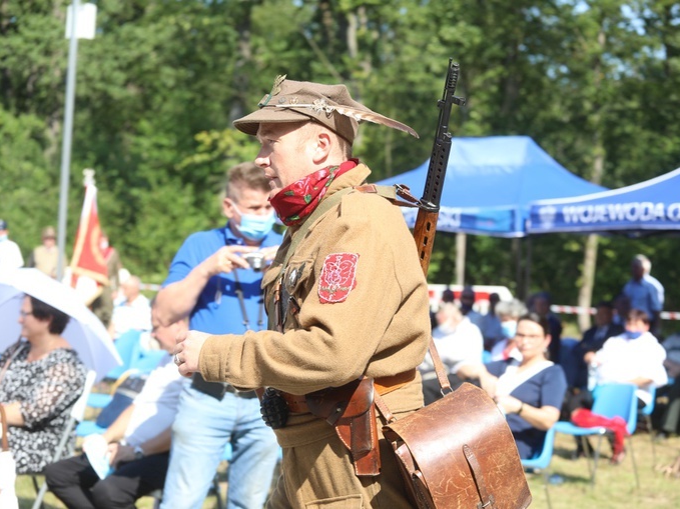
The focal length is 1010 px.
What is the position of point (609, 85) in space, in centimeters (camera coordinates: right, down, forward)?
(596, -374, 2230)

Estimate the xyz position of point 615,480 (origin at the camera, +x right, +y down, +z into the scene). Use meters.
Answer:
(2.25, 1.85, 8.26)

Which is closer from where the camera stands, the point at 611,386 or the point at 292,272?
the point at 292,272

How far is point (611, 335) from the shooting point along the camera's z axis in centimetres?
1093

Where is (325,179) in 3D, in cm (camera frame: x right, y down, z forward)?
(-4, -20, 273)

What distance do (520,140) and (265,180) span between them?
8.79 metres

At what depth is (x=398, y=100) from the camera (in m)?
23.3

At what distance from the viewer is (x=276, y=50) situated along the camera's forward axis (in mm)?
27256

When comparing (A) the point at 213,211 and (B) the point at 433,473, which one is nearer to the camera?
(B) the point at 433,473

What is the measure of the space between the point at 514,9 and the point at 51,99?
45.1ft

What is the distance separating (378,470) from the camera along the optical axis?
2.60 meters

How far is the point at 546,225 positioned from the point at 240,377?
8694mm

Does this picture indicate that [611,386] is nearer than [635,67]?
Yes

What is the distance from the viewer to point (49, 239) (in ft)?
50.3

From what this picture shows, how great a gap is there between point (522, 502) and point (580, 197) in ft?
26.5

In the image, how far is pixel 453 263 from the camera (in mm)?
27613

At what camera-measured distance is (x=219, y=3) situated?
25935mm

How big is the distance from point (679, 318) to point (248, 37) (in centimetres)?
1337

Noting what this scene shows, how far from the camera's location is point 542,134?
80.9 feet

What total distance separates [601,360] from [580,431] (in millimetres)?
1623

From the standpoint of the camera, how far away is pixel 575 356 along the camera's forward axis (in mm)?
11047

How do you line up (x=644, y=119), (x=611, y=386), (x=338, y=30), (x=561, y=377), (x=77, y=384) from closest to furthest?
(x=77, y=384) < (x=561, y=377) < (x=611, y=386) < (x=644, y=119) < (x=338, y=30)

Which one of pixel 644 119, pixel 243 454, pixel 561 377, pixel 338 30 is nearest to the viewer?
pixel 243 454
